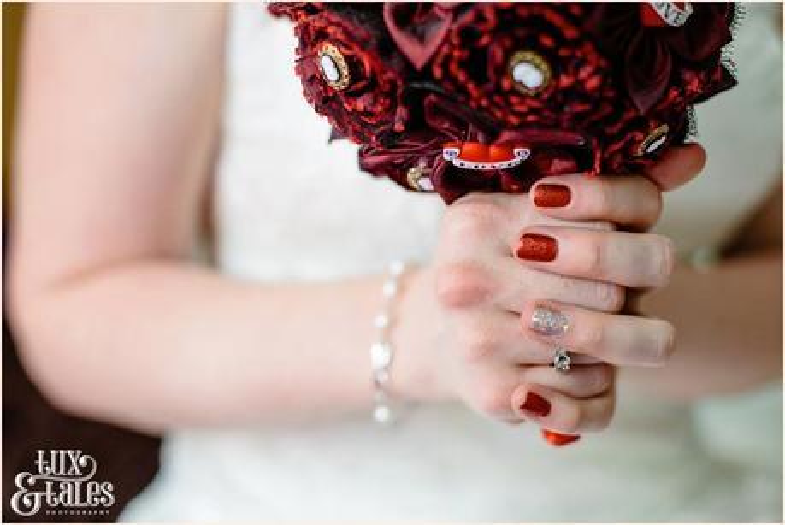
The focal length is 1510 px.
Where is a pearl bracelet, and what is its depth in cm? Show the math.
Position in the image: (385, 346)
Edges: (378, 423), (394, 260)
Size in the image = √((394 − 378)² + (423 − 260)²) = 164 px
Actual size ≈ 6.2 cm
Distance = focal length × actual size ÷ size in the image = 1510 × 6.2 ÷ 164 = 57.1 cm
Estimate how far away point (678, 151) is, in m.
0.454
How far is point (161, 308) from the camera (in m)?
0.609
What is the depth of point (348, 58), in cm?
41.8
